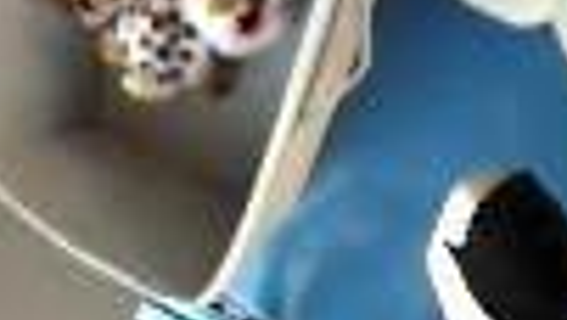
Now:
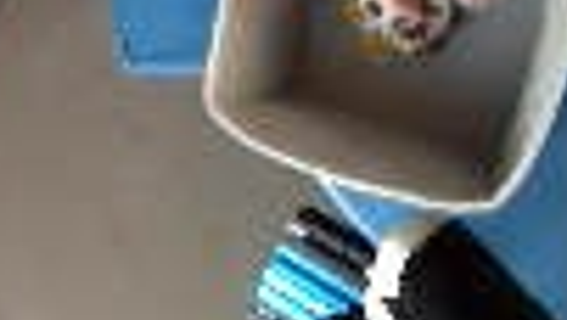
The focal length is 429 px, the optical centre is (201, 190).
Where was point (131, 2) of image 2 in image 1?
hidden
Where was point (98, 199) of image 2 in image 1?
[20, 224]
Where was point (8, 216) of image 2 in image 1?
out of view
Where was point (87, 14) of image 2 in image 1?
out of view
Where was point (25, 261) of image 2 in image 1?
out of view
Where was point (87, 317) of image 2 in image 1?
out of view
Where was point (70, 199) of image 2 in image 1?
out of view
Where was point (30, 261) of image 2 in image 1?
out of view
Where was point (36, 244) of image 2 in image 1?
out of view
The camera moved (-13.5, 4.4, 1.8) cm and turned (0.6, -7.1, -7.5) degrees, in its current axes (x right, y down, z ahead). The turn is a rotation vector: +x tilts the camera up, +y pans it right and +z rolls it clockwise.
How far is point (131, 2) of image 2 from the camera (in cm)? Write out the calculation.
Same point in image 1: hidden, so can't triangulate
Depth by eye ≈ 99.6 cm
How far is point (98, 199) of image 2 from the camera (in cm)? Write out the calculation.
Same point in image 1: (20, 224)
Lens distortion: too large to triangulate
Depth by eye ≈ 198.3 cm
